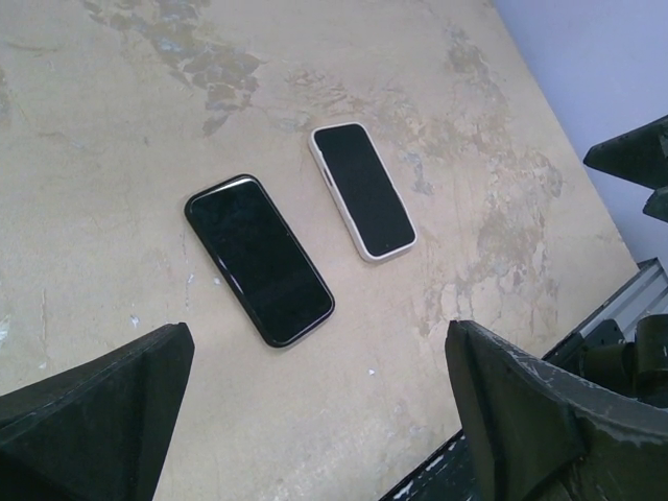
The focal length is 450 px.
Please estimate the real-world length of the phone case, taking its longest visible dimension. around 0.152 meters
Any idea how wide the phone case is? around 0.074 meters
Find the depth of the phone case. around 0.375 meters
